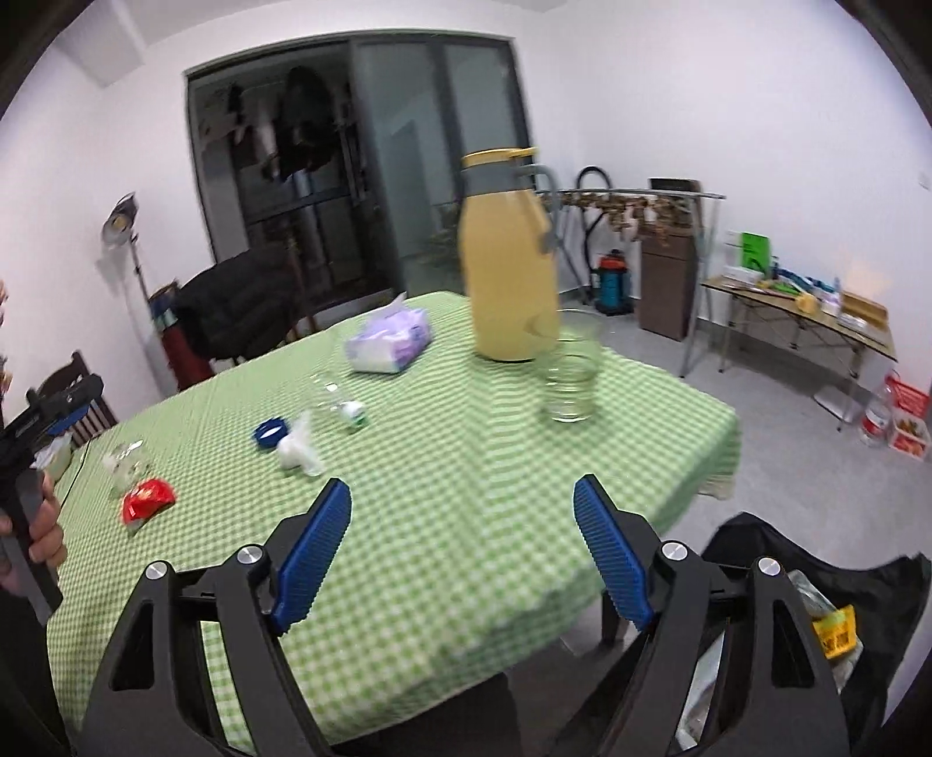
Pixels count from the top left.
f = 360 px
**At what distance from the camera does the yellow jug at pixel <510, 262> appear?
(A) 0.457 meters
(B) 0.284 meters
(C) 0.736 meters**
(A)

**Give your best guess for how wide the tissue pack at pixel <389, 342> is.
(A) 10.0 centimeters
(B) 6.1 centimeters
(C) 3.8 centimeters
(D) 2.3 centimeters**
(A)

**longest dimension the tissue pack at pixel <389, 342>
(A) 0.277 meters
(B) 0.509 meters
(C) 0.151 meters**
(C)

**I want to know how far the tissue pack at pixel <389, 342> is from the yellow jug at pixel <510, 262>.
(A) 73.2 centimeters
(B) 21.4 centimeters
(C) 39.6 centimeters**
(B)

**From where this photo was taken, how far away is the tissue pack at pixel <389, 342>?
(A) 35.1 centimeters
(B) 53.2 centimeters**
(B)

